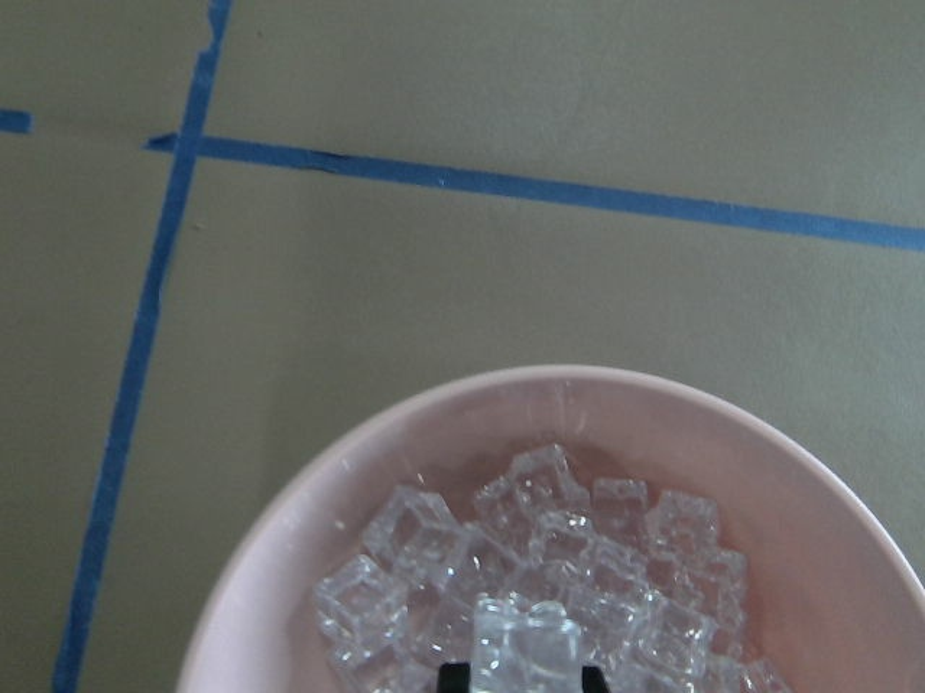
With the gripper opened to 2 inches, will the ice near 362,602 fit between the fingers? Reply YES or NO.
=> YES
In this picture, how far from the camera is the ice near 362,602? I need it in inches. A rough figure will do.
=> Maybe 9 inches.
